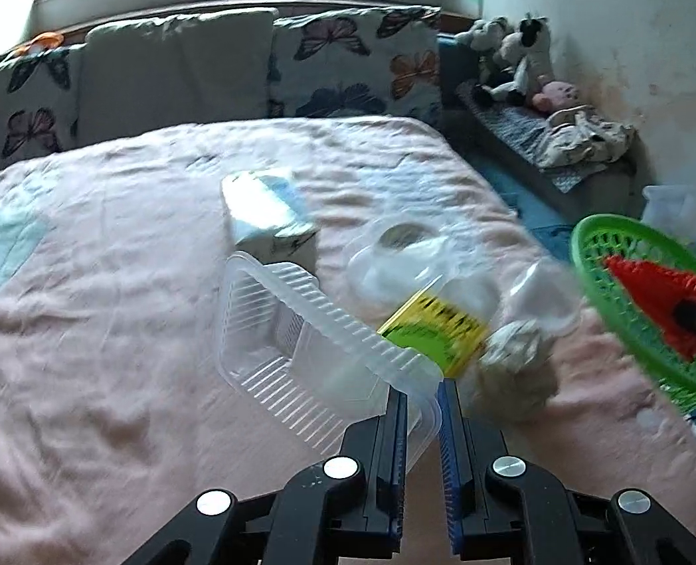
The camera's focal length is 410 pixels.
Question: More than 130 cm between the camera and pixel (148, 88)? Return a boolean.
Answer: false

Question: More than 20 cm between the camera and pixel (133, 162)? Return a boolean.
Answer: true

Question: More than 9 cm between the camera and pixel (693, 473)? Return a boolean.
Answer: true

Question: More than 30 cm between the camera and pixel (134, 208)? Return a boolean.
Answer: true

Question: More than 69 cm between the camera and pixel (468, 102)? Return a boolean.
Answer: true

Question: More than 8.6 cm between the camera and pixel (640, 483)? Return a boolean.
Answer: true

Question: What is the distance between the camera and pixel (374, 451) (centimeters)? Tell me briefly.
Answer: Somewhere near 8.7 cm.

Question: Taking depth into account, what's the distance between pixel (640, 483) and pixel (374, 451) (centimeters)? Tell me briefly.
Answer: Approximately 23.3 cm.

